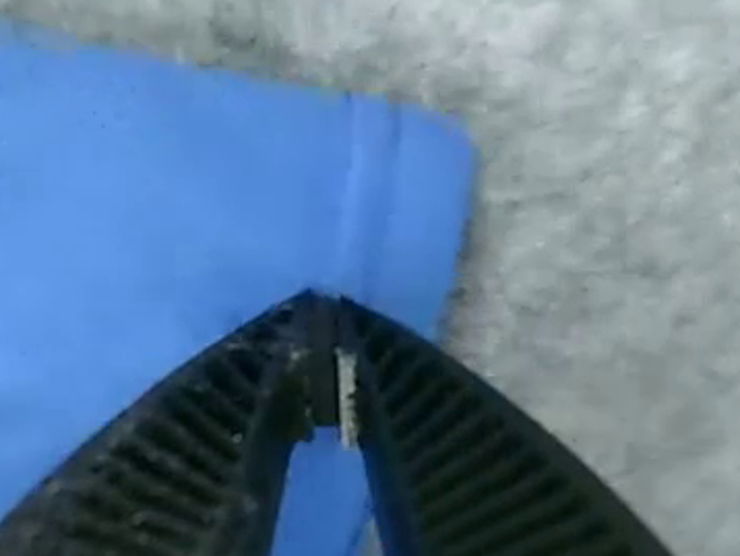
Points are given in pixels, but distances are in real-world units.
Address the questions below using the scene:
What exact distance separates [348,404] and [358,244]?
2.3 centimetres

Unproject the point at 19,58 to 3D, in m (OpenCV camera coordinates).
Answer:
(-0.045, -0.028, 0.121)

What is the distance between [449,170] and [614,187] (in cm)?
2.6

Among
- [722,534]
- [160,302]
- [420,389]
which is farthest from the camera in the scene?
[722,534]

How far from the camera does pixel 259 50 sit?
4.88 inches

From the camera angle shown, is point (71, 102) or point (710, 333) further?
point (710, 333)

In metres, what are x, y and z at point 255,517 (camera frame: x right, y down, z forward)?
(-0.012, 0.024, 0.099)

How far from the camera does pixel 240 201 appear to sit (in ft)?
0.421

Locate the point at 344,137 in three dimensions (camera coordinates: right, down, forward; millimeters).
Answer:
(-4, -19, 126)

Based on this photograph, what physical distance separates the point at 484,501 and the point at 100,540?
0.037 meters

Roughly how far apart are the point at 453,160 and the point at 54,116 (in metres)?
0.053

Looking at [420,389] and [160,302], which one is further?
[160,302]

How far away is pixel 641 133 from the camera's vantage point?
132 millimetres

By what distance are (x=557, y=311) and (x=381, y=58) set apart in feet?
0.154

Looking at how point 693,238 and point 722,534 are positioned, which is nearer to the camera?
point 693,238

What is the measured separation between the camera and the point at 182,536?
9.2cm

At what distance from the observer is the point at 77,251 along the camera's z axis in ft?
0.428

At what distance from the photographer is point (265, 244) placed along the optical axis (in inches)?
5.15

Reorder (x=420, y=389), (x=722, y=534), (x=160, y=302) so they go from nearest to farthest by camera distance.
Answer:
(x=420, y=389), (x=160, y=302), (x=722, y=534)

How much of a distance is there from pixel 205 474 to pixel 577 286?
0.218 ft

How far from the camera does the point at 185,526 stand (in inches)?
3.66

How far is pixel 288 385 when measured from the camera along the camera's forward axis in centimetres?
11.6

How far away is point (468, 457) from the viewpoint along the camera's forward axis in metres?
0.100
